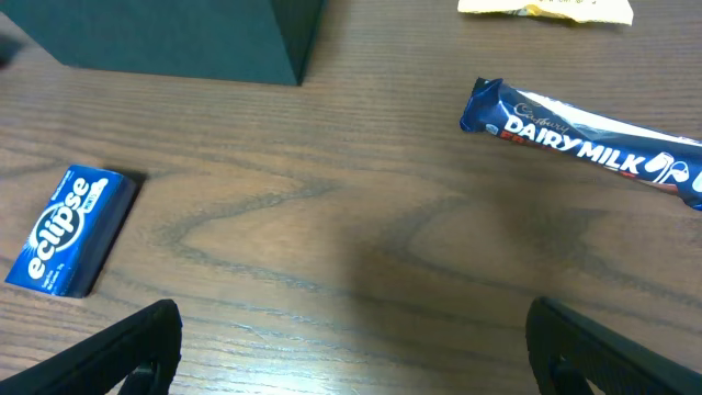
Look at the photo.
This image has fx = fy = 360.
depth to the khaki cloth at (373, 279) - not found
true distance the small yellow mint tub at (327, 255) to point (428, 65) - no small yellow mint tub visible
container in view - yes
